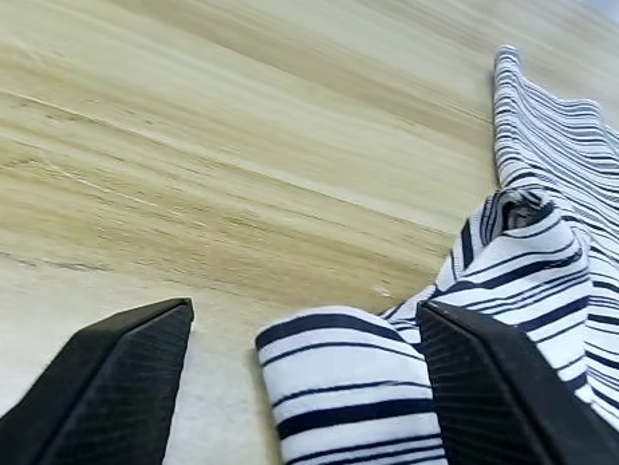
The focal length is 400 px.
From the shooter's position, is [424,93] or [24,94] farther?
[424,93]

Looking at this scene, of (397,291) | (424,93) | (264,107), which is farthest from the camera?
(424,93)

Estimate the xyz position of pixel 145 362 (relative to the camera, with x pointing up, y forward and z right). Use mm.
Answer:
(-24, 72, -30)

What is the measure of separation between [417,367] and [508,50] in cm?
29.0

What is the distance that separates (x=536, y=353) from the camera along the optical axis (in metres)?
0.063

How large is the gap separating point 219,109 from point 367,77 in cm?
9.8

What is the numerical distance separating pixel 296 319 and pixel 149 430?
0.045m

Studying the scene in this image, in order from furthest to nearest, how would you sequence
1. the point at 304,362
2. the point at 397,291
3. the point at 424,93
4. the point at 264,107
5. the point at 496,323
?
the point at 424,93 > the point at 264,107 > the point at 397,291 > the point at 304,362 > the point at 496,323

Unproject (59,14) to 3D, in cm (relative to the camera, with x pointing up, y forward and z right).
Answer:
(8.3, 17.0, -9.6)

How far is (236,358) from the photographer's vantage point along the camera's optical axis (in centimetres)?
9.9

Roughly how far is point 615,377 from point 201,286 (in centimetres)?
13.4

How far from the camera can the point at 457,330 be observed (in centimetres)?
7.3

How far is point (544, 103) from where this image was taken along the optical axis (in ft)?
0.927

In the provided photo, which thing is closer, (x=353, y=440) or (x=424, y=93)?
(x=353, y=440)

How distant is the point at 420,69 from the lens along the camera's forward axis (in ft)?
0.848

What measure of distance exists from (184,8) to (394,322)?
17.8cm

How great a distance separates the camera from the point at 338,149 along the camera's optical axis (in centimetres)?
17.4

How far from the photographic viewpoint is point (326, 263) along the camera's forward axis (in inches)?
5.11

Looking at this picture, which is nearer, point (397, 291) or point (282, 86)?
point (397, 291)

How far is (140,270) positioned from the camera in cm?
10.8

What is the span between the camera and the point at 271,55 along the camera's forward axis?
0.207 metres

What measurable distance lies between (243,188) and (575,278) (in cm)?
11.6

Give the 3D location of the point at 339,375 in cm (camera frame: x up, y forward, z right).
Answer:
(-3.5, 9.6, 0.7)
